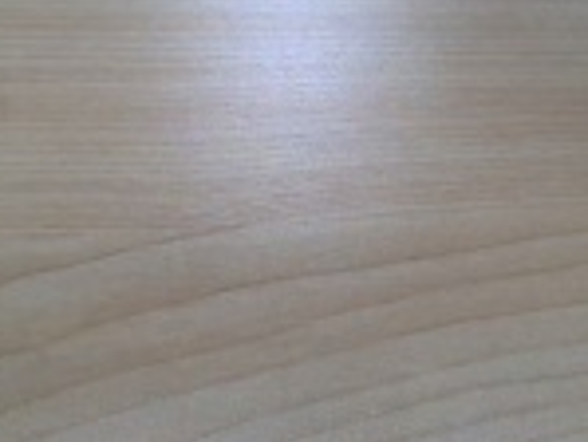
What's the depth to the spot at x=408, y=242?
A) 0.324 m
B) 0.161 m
B)
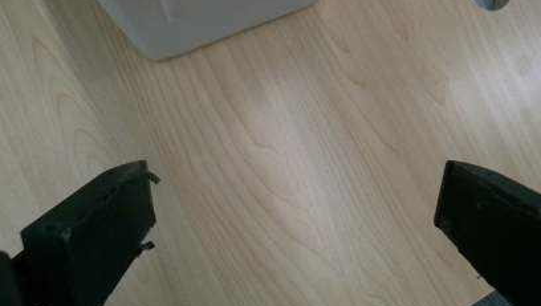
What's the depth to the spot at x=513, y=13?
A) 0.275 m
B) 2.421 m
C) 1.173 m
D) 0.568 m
A)
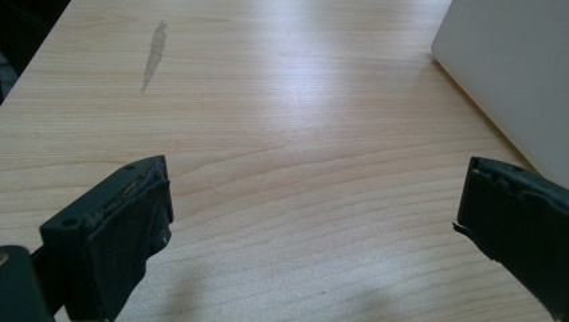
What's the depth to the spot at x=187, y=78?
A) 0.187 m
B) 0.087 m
A)
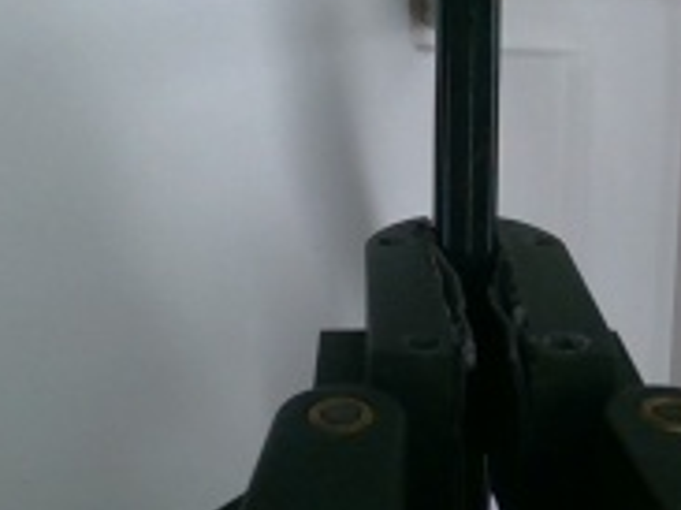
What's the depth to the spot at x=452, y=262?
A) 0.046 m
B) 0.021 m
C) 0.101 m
C)
